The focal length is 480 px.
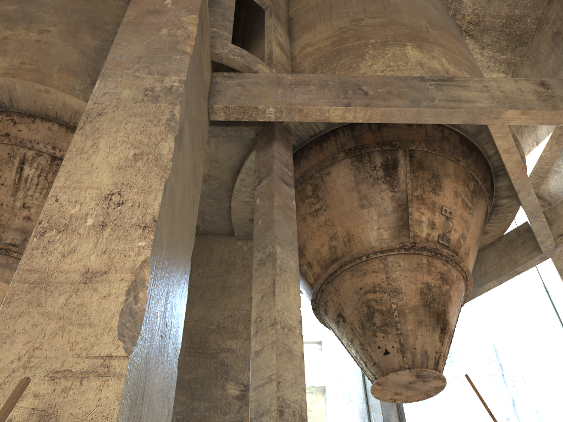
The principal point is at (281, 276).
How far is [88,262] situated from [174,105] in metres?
1.42

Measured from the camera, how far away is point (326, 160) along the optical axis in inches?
229

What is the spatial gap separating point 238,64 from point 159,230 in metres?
3.27

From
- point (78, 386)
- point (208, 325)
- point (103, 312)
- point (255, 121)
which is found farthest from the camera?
point (208, 325)

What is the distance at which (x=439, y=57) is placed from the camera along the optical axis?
595cm

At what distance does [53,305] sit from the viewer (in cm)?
221

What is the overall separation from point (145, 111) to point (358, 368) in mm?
37444

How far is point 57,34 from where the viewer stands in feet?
19.8

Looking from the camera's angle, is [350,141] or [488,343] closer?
[350,141]

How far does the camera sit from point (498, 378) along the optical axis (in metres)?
47.4

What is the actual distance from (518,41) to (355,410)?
125 feet

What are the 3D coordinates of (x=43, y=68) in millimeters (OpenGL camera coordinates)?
(-2725, 2378, -5523)

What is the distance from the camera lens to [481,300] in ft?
84.5

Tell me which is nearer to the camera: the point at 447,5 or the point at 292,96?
the point at 292,96

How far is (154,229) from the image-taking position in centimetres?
254

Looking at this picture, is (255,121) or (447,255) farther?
(255,121)

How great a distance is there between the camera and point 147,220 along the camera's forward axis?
257 centimetres

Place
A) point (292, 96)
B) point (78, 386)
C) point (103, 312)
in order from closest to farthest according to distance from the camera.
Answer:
point (78, 386)
point (103, 312)
point (292, 96)

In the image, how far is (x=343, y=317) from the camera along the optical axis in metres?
5.60

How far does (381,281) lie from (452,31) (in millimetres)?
4175

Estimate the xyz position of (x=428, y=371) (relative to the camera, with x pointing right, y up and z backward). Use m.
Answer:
(1.53, -0.99, -5.03)

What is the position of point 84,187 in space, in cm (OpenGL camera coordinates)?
(-111, 50, -272)

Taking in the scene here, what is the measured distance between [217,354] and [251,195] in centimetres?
221
